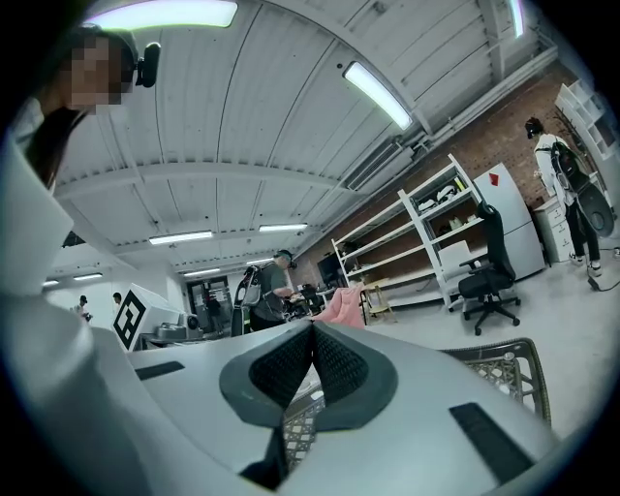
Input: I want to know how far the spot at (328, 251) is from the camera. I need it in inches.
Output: Depth: 188.4in.
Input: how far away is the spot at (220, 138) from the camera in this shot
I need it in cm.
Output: Approximately 134.2cm.
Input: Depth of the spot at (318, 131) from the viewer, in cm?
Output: Approximately 169.4cm.
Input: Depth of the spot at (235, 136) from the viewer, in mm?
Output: The spot at (235, 136) sits about 1406mm away.
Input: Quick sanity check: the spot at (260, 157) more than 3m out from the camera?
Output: No.
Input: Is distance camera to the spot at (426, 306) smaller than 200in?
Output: Yes.
